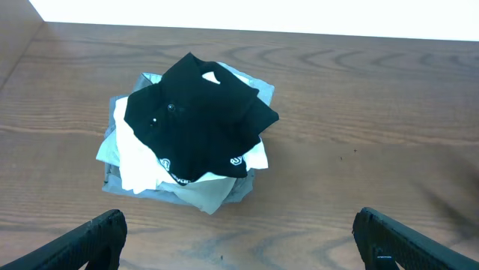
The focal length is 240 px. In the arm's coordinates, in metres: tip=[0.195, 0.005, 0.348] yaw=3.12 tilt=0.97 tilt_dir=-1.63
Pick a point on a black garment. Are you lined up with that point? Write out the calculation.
Black garment: at (198, 119)
Where the gripper would land, going straight down: (228, 260)
Error right in the image ≈ -0.053 m
Error up in the image ≈ 0.185 m
Image right, in the arm's axes = (cos(yaw), sin(yaw)) = (cos(3.12), sin(3.12)) = (-1.000, 0.022)
Image up, in the arm's axes = (-sin(yaw), cos(yaw)) = (-0.022, -1.000)
Move = error right * image right + error up * image up = -0.053 * (-1.000, 0.022) + 0.185 * (-0.022, -1.000) = (0.049, -0.186) m
New position = tip + move = (0.195, 0.005) + (0.049, -0.186) = (0.244, -0.181) m
Length of the move = sqrt(0.049^2 + (-0.186)^2) = 0.192 m
Lined up (within 0.02 m)? 0.192 >= 0.02, so no
